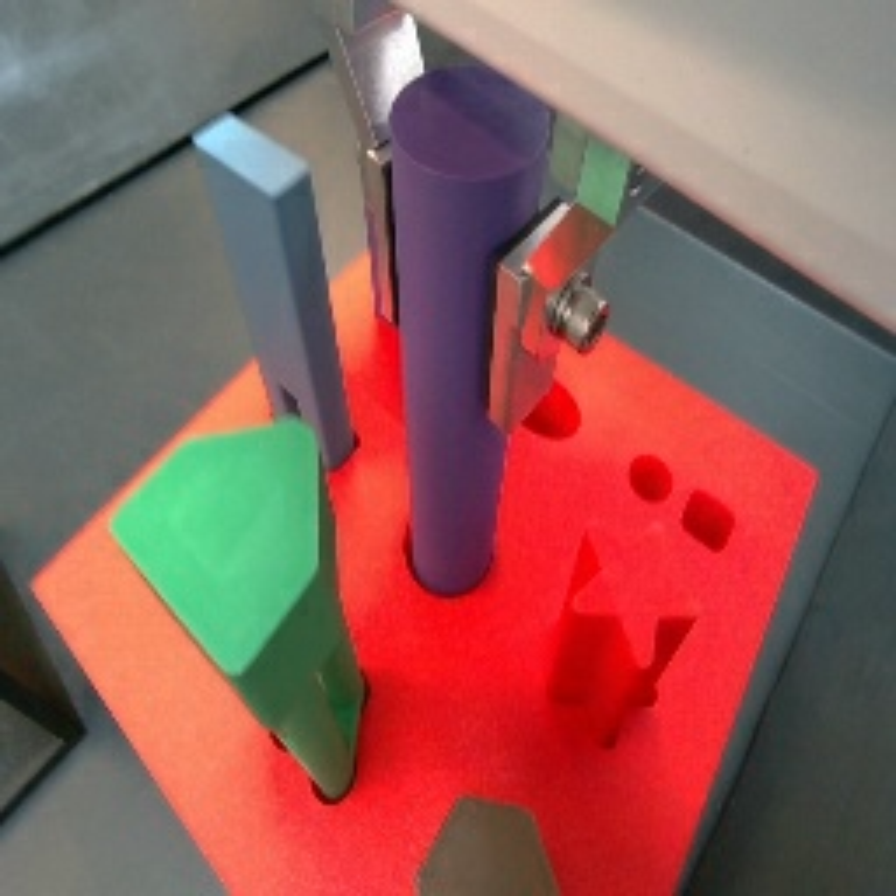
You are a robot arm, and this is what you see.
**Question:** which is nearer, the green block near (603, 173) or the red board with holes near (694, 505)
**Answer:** the green block

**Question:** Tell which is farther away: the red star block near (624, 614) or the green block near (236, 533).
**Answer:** the red star block

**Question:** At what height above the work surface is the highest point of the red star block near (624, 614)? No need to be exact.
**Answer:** 100 mm

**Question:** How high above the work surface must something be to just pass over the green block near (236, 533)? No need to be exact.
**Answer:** 151 mm

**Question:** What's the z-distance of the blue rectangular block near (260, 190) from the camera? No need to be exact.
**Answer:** 157 mm

